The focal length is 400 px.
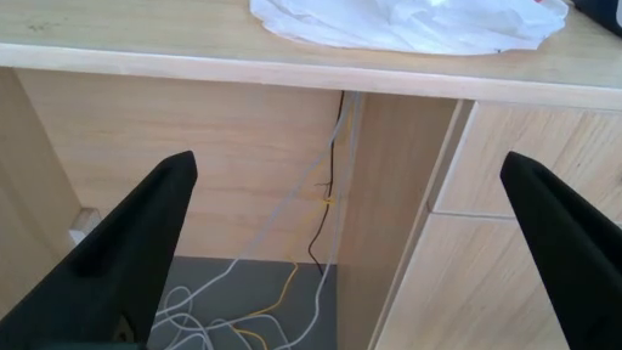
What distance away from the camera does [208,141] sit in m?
1.039

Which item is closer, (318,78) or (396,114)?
(318,78)

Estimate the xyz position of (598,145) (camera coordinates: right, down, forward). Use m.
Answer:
(0.257, -0.027, 0.349)

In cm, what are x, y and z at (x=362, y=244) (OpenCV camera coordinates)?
(10.7, 14.3, 82.1)

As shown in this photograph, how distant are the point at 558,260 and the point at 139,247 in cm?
10.5

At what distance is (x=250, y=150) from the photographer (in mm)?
1048

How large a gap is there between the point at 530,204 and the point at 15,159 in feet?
3.635

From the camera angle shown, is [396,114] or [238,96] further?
[238,96]

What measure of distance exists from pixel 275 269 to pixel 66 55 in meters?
1.074

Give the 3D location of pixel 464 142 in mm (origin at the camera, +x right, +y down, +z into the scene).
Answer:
(140, -29, 359)

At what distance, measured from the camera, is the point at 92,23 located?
34.8 centimetres

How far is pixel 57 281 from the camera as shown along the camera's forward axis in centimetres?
8.1

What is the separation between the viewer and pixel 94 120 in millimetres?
1011

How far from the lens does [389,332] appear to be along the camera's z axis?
24.06 inches

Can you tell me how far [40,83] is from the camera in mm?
943

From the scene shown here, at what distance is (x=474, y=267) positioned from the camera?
1.585ft

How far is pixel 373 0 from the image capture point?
281 mm

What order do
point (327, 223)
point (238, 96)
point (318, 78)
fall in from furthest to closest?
point (327, 223), point (238, 96), point (318, 78)

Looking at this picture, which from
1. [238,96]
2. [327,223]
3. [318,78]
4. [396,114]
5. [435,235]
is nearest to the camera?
[318,78]

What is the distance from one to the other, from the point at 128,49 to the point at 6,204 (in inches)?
32.52

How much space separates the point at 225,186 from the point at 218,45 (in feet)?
2.729

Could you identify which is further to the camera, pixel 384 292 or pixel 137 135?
pixel 137 135

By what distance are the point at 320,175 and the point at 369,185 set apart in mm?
317
